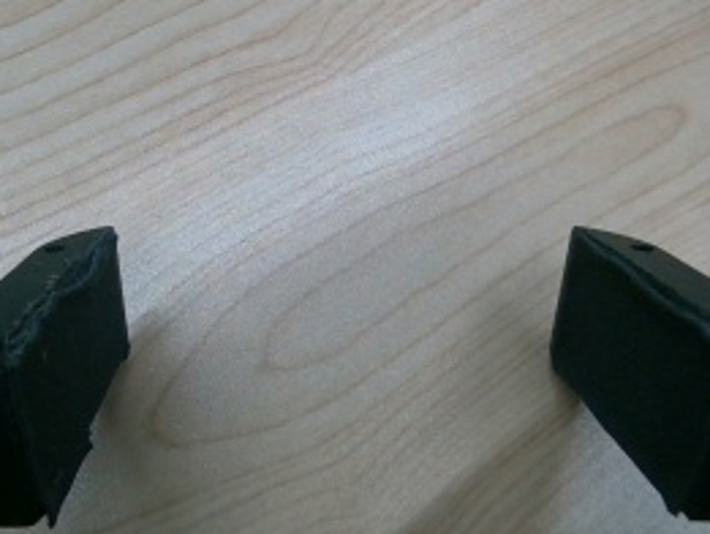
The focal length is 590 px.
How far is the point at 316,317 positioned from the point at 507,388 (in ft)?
0.115

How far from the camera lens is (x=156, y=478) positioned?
9.1 cm

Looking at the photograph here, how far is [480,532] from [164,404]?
0.179 ft

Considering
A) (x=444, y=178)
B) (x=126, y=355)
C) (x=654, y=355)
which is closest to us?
(x=654, y=355)

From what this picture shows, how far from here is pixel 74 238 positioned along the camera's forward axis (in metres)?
0.084

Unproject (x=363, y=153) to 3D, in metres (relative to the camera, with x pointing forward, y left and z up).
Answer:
(0.122, -0.001, 0.023)

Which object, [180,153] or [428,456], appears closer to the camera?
[428,456]

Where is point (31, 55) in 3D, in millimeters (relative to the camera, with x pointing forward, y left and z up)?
(126, 72, 47)

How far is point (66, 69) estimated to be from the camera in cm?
12.5

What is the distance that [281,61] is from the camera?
0.131 m

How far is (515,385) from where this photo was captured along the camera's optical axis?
104mm

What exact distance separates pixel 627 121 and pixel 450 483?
0.284 ft

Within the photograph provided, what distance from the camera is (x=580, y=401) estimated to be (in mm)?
104

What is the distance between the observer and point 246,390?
9.9cm

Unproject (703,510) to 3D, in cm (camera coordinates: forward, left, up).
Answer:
(7.5, -4.2, -3.0)

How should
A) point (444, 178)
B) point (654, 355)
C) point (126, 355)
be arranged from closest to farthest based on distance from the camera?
point (654, 355), point (126, 355), point (444, 178)

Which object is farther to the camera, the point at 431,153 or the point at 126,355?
the point at 431,153

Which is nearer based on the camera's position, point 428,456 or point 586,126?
point 428,456

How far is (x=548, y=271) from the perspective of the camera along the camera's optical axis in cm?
11.4

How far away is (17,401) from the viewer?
5.9 cm

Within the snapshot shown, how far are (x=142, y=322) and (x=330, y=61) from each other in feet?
0.233

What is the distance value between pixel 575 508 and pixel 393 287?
47 millimetres
